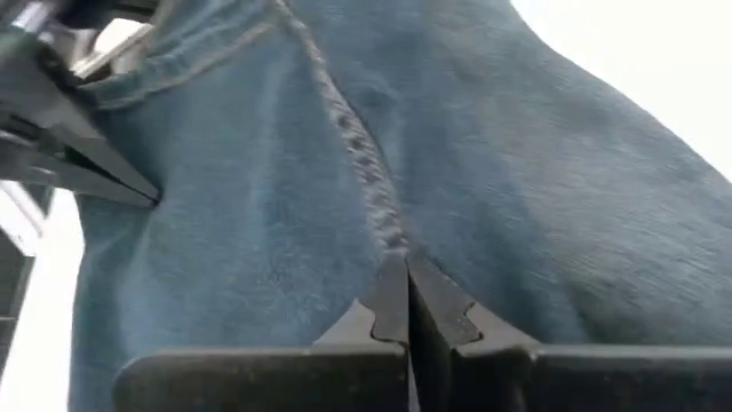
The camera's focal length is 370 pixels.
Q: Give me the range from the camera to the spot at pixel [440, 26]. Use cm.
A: 15.8 centimetres
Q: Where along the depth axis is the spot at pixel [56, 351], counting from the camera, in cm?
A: 24.6 centimetres
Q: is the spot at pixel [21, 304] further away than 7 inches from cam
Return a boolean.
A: true
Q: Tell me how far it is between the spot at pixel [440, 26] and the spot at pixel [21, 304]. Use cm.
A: 37.0 centimetres
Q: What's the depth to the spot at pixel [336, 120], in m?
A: 0.160 metres
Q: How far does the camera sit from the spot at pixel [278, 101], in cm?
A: 18.1 centimetres
